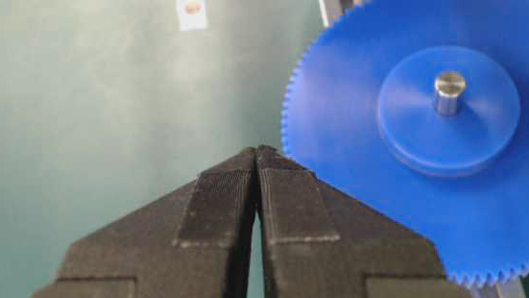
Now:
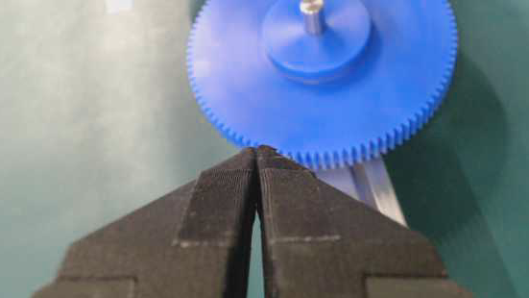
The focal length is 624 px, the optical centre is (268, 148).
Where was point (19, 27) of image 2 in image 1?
[77, 39]
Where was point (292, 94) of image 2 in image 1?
[413, 189]
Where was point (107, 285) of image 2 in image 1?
on the gripper
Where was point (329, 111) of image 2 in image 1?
[461, 218]
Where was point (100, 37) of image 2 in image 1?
[170, 61]
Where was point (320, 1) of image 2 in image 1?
[461, 83]
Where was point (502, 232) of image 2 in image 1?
out of view
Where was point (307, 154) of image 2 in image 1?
hidden
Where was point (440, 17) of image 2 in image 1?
out of view
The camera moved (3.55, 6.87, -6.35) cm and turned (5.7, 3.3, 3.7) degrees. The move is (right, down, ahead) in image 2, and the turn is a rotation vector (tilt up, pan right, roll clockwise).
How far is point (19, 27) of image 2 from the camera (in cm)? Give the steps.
In image 1: (77, 39)
Lens distortion: small
With the camera's turn undone = (77, 39) rotated by (-5.7, -3.3, -3.7) degrees = (35, 114)
Disparity in y = 114 - 27 = 87 px
Pixels from centre = 114 - 148 = -34 px
Depth = (focal length * move down - pixels from centre * move ahead) / disparity = (624 * 6.87 - (-34) * (-6.35)) / 87 = (4286.88 - 215.9) / 87 = 4070.98 / 87 = 46.8 cm
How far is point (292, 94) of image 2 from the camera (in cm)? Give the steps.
In image 1: (413, 189)
Lens distortion: small
With the camera's turn undone = (413, 189) rotated by (-5.7, -3.3, -3.7) degrees = (381, 243)
Disparity in y = 243 - 94 = 149 px
Pixels from centre = 243 - 148 = 95 px
Depth = (focal length * move down - pixels from centre * move ahead) / disparity = (624 * 6.87 - 95 * (-6.35)) / 149 = (4286.88 - (-603.25)) / 149 = 4890.13 / 149 = 32.8 cm
